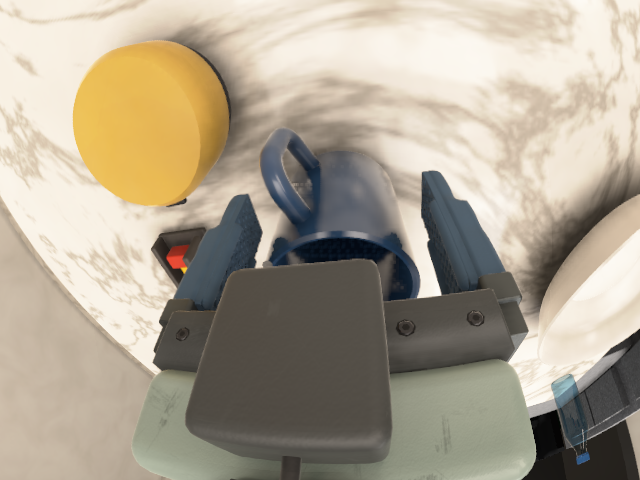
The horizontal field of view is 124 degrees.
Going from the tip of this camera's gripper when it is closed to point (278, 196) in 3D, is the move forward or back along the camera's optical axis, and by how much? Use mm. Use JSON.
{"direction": "back", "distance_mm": 28}

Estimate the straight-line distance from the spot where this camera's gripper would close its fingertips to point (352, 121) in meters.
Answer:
0.067

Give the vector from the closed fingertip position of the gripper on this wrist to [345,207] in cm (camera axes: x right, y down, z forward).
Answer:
(0.3, 0.4, -1.7)

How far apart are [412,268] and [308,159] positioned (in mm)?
91

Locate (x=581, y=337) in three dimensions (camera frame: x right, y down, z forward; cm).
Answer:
(37.9, 14.1, 29.3)

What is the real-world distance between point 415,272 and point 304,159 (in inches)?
3.70

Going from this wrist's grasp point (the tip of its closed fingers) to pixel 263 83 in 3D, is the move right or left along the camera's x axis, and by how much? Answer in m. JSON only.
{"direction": "left", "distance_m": 0.045}

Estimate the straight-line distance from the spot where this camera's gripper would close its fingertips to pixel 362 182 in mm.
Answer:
20

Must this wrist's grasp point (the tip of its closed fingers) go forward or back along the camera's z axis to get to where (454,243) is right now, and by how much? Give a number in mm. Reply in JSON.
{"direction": "back", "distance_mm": 58}

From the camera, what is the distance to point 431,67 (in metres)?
0.156

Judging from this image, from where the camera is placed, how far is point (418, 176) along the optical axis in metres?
0.209

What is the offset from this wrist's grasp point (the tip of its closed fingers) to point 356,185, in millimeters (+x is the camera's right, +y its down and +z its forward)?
(11, -10, 1)

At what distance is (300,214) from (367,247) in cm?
10.1

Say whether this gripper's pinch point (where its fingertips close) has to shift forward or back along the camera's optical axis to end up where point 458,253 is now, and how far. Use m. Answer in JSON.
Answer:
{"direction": "back", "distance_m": 0.062}

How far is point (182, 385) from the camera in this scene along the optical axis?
6.2 centimetres

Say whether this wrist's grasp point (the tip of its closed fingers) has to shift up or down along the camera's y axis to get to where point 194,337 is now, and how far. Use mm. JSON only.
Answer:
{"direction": "down", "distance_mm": 47}

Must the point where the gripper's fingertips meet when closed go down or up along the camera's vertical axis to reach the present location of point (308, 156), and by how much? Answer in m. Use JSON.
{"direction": "up", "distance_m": 0.031}

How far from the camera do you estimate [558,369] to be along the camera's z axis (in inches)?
18.11

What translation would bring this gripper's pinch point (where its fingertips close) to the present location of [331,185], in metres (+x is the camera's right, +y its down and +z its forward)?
(-0.003, -0.010, 0.000)

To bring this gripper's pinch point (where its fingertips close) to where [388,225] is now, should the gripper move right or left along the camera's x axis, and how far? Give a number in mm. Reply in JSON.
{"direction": "right", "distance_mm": 24}
